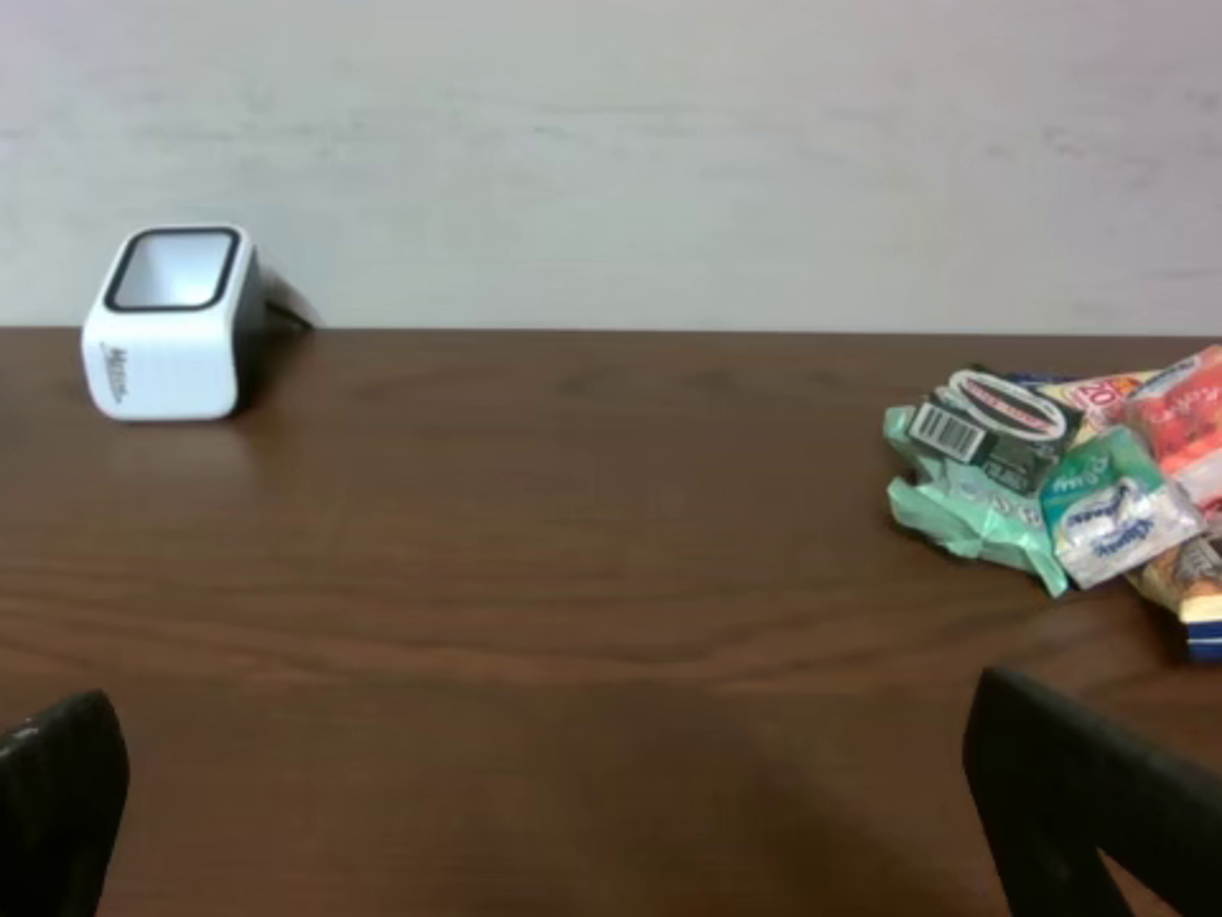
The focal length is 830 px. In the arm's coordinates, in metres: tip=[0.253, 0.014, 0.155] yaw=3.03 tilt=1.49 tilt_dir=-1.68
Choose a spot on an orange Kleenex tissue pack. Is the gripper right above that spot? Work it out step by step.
Orange Kleenex tissue pack: pixel (1215, 419)
Going straight down, the gripper lands: below the image
Error right in the image ≈ 0.303 m
Error up in the image ≈ 0.261 m
Image right, in the arm's axes = (cos(yaw), sin(yaw)) = (cos(3.03), sin(3.03)) = (-0.994, 0.111)
Image up, in the arm's axes = (-sin(yaw), cos(yaw)) = (-0.111, -0.994)
Move = error right × image right + error up × image up = 0.303 × (-0.994, 0.111) + 0.261 × (-0.111, -0.994) = (-0.330, -0.226) m
Goal = tip + move = (0.253, 0.014) + (-0.330, -0.226) = (-0.077, -0.212) m
Distance to move = √((-0.330)² + (-0.226)²) = 0.400 m
Lined up (within 0.02 m)? 0.400 ≥ 0.02, so no
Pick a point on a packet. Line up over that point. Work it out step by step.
Packet: pixel (1121, 513)
Going straight down, the gripper lands: below the image
Error right in the image ≈ 0.254 m
Error up in the image ≈ 0.234 m
Image right, in the arm's axes = (cos(yaw), sin(yaw)) = (cos(3.03), sin(3.03)) = (-0.994, 0.111)
Image up, in the arm's axes = (-sin(yaw), cos(yaw)) = (-0.111, -0.994)
Move = error right × image right + error up × image up = 0.254 × (-0.994, 0.111) + 0.234 × (-0.111, -0.994) = (-0.278, -0.204) m
Goal = tip + move = (0.253, 0.014) + (-0.278, -0.204) = (-0.025, -0.190) m
Distance to move = √((-0.278)² + (-0.204)²) = 0.345 m
Lined up to begin with (within 0.02 m)? 0.345 ≥ 0.02, so no
